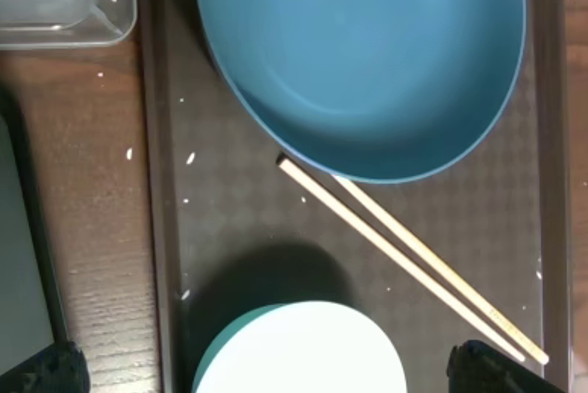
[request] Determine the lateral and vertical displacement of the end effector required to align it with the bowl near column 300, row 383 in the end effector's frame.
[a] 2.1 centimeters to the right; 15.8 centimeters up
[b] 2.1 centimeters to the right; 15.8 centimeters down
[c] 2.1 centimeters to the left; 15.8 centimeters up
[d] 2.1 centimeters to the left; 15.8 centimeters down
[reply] b
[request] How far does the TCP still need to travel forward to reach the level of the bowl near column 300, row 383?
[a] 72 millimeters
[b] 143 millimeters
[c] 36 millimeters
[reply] b
